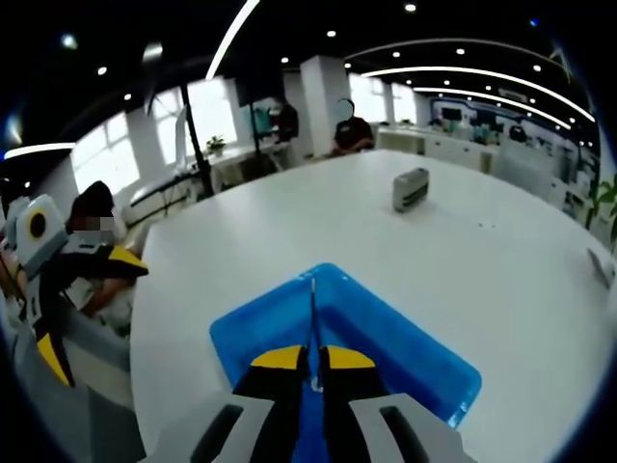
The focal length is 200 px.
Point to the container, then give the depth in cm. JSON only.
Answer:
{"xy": [395, 341], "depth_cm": 13.4}

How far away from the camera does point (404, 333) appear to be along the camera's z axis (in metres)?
0.12

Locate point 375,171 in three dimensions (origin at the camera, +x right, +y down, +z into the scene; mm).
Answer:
(217, -255, 630)

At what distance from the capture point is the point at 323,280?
186 millimetres

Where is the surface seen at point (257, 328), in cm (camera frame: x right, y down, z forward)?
(-4.7, 7.2, 16.6)

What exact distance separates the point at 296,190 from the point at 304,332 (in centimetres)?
42.4

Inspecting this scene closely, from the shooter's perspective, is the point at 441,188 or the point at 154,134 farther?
the point at 154,134

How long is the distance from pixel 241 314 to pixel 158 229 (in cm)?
53.3

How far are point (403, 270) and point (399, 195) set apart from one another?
17.1 centimetres

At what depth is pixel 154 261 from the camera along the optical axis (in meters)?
0.33

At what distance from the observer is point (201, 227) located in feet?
1.42

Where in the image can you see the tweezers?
(313, 308)

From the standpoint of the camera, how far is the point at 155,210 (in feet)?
10.15

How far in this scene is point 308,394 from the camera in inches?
5.26

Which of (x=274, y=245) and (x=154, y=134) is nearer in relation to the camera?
(x=274, y=245)

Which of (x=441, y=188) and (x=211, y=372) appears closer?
(x=211, y=372)

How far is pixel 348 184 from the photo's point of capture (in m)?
0.53

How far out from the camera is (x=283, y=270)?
0.27 m
